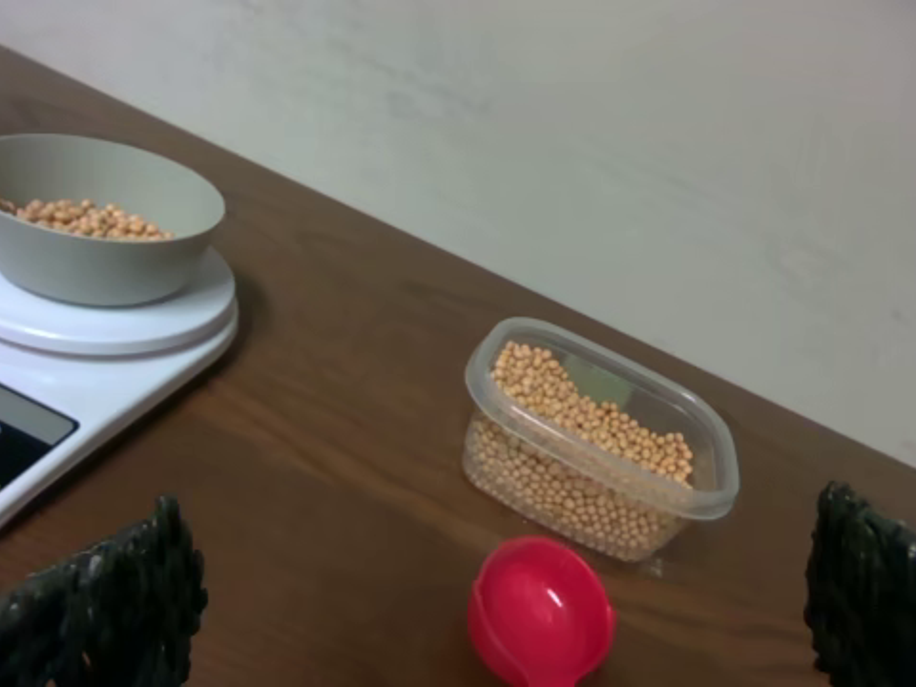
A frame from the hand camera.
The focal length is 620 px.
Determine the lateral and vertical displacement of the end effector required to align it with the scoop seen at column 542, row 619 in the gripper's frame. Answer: Right by 0.9 inches, down by 6.5 inches
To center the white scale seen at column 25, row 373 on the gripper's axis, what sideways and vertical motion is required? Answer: Left by 8.6 inches, down by 2.4 inches
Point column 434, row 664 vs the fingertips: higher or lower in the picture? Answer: Lower
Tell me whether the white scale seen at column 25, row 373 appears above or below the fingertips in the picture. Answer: Above
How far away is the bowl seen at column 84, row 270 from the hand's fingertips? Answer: About 10.9 inches
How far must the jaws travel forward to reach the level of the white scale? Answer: About 7.0 inches
